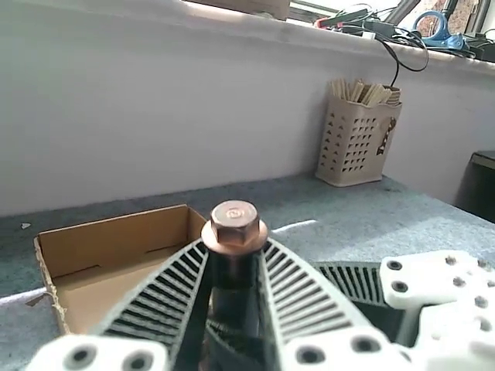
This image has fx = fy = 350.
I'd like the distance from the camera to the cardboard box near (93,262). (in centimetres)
35.1 cm
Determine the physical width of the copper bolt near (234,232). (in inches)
0.9 in
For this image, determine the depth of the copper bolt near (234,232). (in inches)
4.6 in
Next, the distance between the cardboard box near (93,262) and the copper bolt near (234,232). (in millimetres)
285 mm
